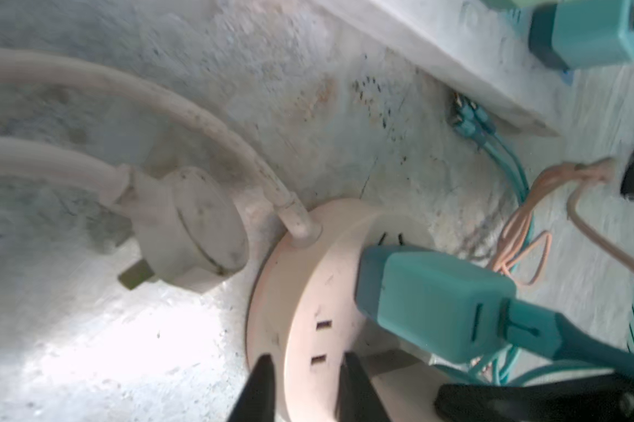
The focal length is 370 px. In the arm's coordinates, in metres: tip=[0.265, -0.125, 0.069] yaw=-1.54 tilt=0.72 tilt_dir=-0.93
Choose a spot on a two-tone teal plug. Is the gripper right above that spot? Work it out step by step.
Two-tone teal plug: at (435, 299)
Spot straight below the gripper: (208, 288)
Offset right in the image ≈ 0.053 m
Offset up in the image ≈ 0.004 m
Image right, in the arm's axes = (cos(yaw), sin(yaw)) = (cos(-1.54), sin(-1.54)) = (0.031, -1.000)
Image up, in the arm's axes = (-sin(yaw), cos(yaw)) = (1.000, 0.031)
Move = offset right × image right + offset up × image up = 0.053 × (0.031, -1.000) + 0.004 × (1.000, 0.031) = (0.006, -0.053) m
New position = tip + move = (0.265, -0.125) + (0.006, -0.053) = (0.271, -0.178) m
Length of the move = √(0.006² + (-0.053)²) = 0.053 m
Lined up (within 0.02 m)? 0.053 ≥ 0.02, so no
